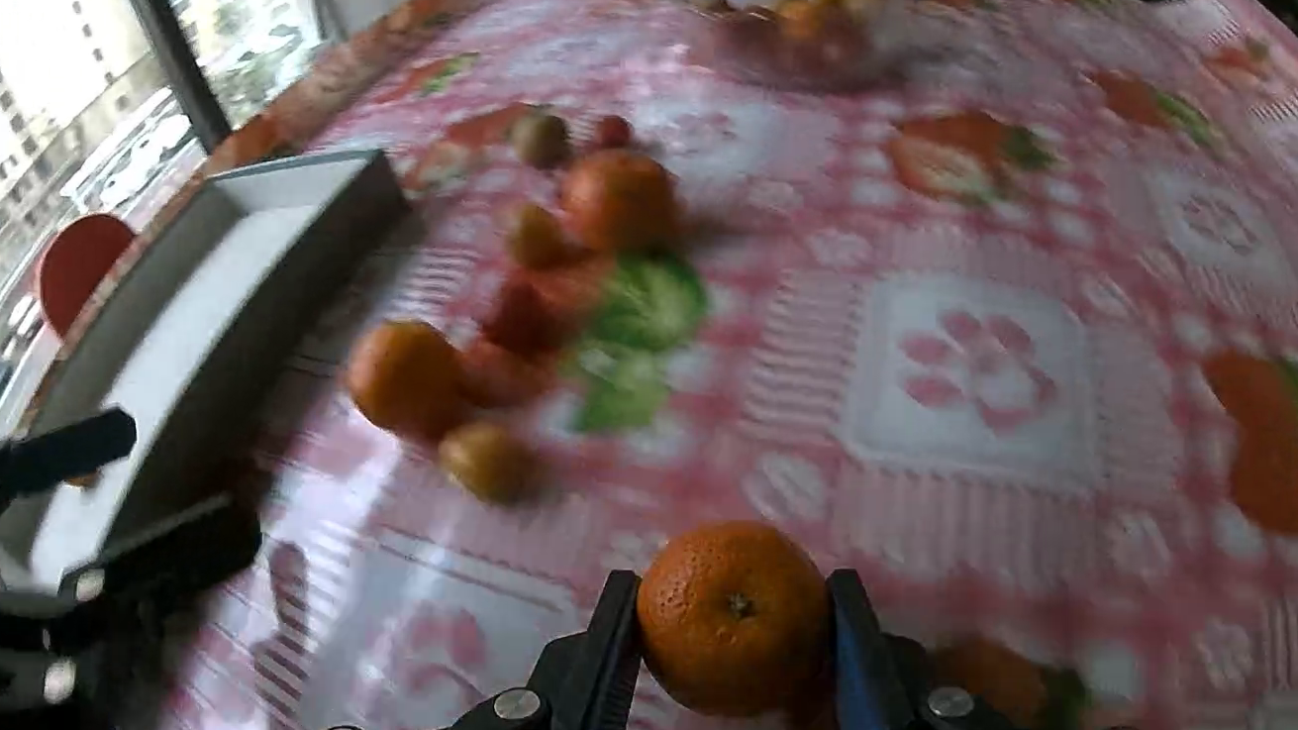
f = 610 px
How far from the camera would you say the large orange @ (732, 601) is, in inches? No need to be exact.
The camera is 4in from the large orange @ (732, 601).
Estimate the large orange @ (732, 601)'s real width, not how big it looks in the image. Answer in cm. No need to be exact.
Somewhere near 3cm.
